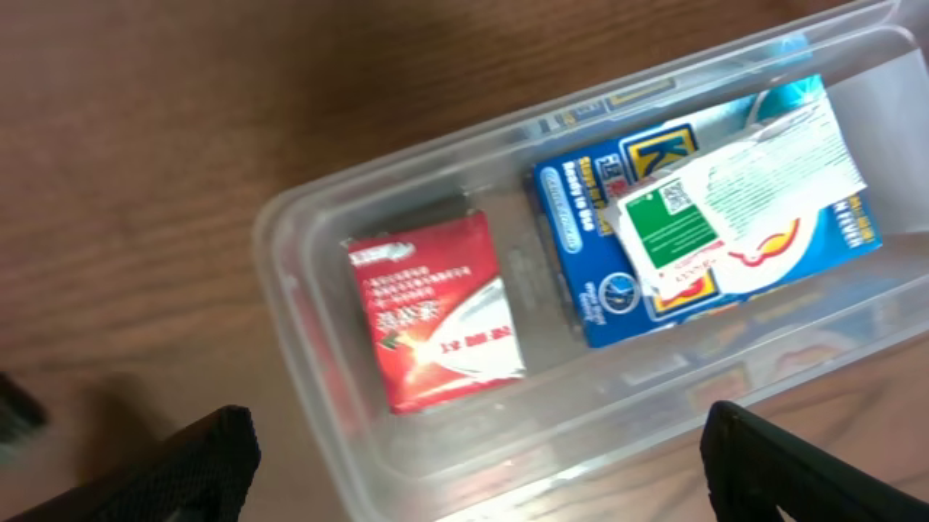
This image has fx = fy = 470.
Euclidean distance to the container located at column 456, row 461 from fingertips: 188mm
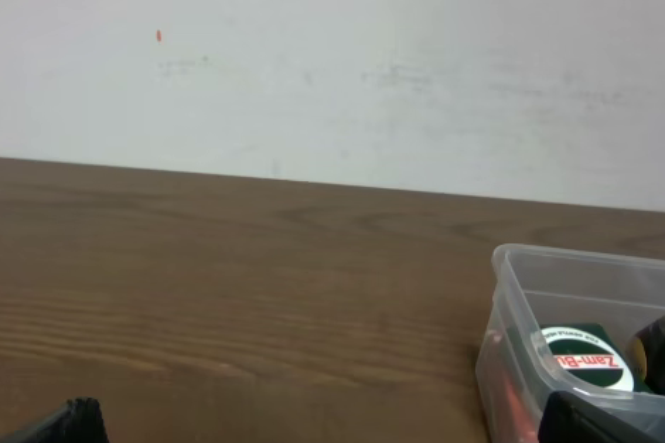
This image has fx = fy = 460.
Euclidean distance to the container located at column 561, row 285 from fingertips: 276mm
